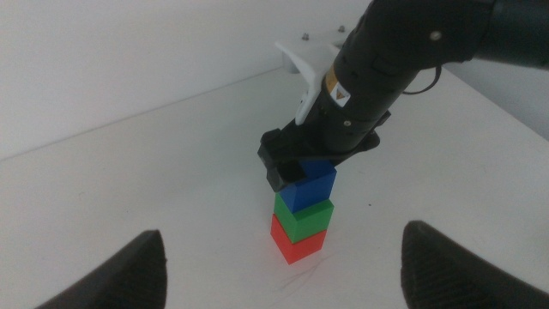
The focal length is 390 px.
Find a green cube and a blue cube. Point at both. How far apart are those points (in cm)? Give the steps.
Green cube: at (305, 222), depth: about 43.6 cm
Blue cube: at (310, 191), depth: about 41.2 cm
Gap across the image: about 3.7 cm
Depth gap = 43.6 - 41.2 = 2.4 cm
Distance = sqrt(gap across the image^2 + depth gap^2) = sqrt(3.7^2 + 2.4^2) = 4.4 cm
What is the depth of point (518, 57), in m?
0.230
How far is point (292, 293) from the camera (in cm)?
48.4
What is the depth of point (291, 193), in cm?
41.3
